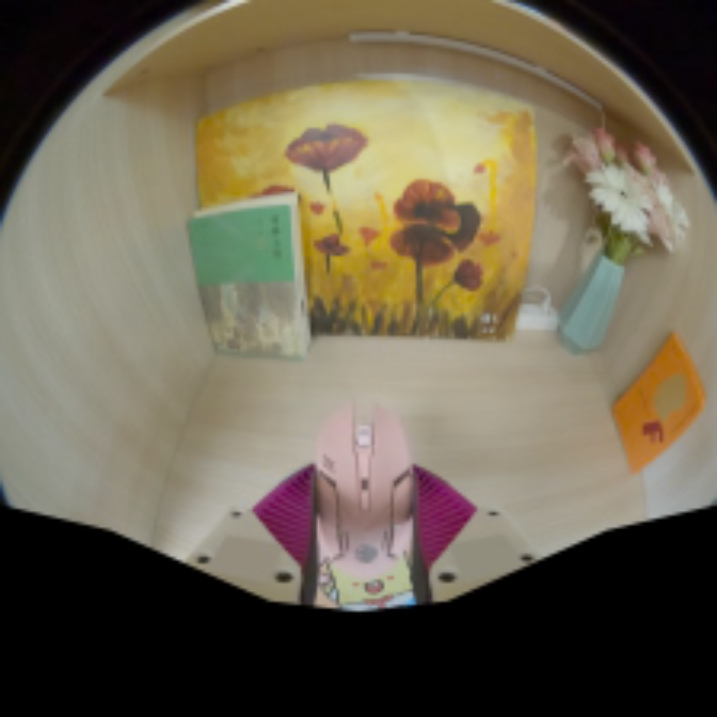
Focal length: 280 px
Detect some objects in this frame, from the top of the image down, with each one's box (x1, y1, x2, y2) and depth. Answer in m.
yellow flower painting: [195, 80, 538, 339]; 0.319 m
green book: [189, 192, 310, 358]; 0.349 m
white power adapter: [515, 285, 557, 330]; 0.444 m

